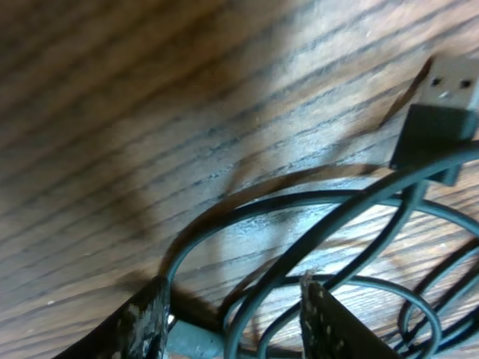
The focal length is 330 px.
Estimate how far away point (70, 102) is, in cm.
7.9
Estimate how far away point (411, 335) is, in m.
0.151
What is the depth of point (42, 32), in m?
0.070
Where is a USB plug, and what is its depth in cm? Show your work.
Pixel: (442, 119)
Opposite edges: (428, 160), (465, 57)
Size in the image = √((465 - 428)² + (160 - 57)²) = 109 px
Real size ≈ 2.8 cm
Depth = focal length × real size / size in the image = 330 × 2.8 / 109 = 8.5 cm
